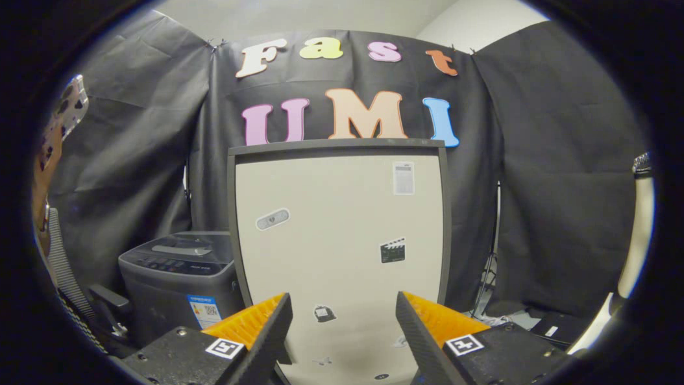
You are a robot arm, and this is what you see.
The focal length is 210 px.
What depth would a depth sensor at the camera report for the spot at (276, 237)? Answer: 31.5 centimeters, roughly.
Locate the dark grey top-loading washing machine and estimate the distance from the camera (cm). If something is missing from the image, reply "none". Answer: (178, 279), 30.7 centimeters
